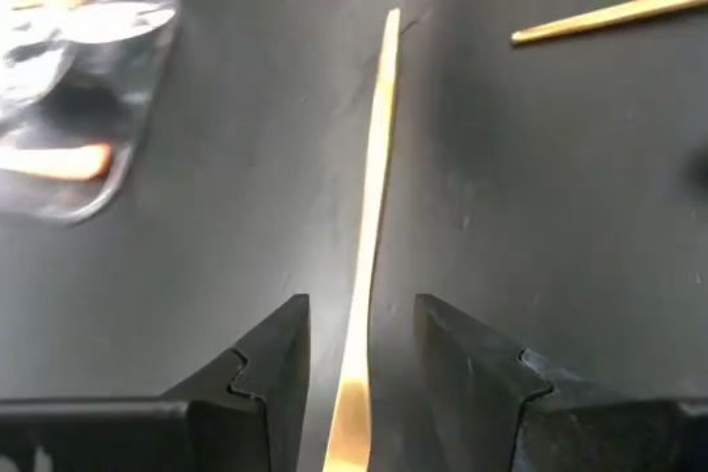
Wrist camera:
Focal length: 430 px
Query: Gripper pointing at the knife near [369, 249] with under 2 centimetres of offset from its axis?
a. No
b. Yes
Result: b. Yes
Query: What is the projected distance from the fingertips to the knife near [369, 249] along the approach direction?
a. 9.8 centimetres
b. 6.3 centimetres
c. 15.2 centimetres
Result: b. 6.3 centimetres
